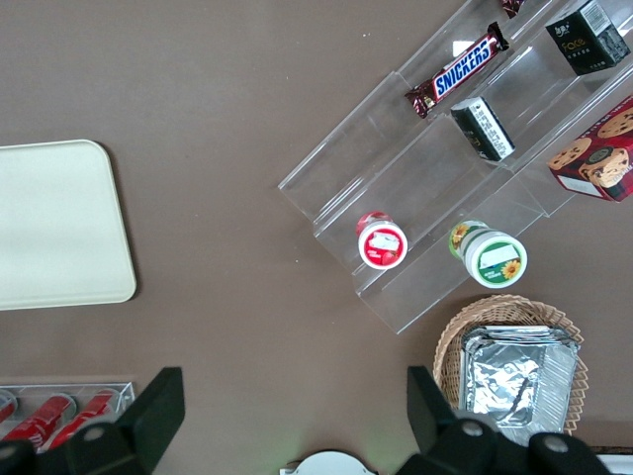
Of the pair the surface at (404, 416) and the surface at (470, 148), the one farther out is the surface at (404, 416).
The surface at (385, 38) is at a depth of 53.6cm.
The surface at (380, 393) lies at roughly 68.3cm from the camera.
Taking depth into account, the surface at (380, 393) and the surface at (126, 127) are 59.0cm apart.
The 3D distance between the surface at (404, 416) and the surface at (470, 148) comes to 46.7cm.
